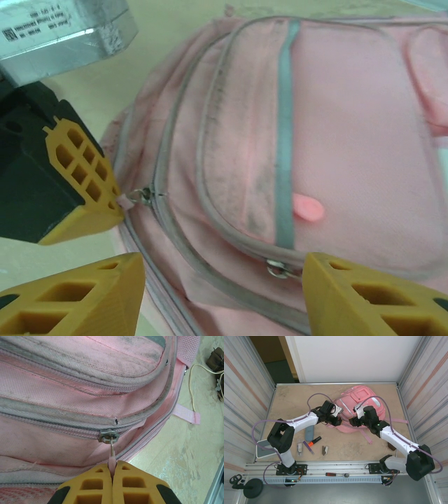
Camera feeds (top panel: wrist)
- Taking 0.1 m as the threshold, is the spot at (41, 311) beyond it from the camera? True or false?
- false
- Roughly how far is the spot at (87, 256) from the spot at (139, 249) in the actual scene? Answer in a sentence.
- The direct distance between the spot at (87, 256) and the spot at (139, 249) works out to 0.103 m.
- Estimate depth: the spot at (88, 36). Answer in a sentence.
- Looking through the camera, the spot at (88, 36) is about 0.082 m away.
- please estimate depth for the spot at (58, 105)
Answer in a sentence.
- The camera depth at the spot at (58, 105) is 0.142 m.
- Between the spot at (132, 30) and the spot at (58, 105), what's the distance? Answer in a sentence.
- As the crow flies, the spot at (132, 30) to the spot at (58, 105) is 0.068 m.
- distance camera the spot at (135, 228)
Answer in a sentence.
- Looking through the camera, the spot at (135, 228) is about 0.177 m away.
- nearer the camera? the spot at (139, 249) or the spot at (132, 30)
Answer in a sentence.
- In the depth comparison of the spot at (139, 249) and the spot at (132, 30), the closer one is the spot at (132, 30).
